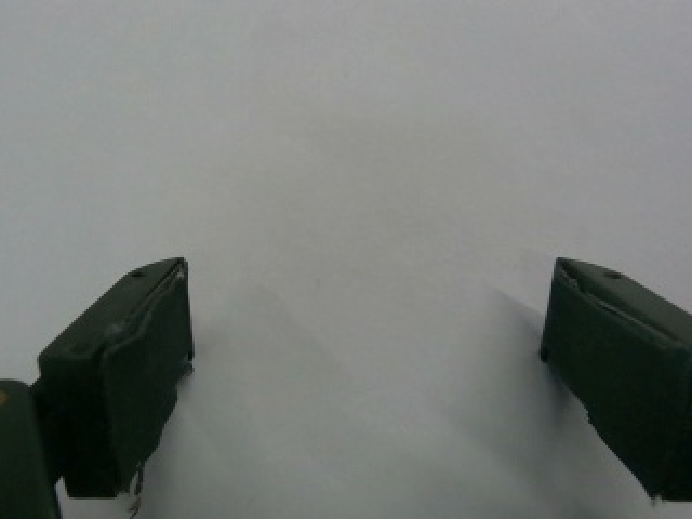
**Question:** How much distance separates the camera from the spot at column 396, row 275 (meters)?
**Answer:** 0.116

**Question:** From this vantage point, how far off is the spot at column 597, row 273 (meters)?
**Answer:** 0.086

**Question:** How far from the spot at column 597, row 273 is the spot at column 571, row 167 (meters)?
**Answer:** 0.058

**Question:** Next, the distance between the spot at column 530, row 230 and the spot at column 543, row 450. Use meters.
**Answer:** 0.054

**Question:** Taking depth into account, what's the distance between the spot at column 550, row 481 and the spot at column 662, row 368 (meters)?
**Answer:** 0.045

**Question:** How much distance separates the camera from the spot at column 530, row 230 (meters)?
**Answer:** 0.125

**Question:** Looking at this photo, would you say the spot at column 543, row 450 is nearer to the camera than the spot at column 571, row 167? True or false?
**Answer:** true

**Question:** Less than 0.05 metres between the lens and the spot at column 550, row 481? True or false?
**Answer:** false

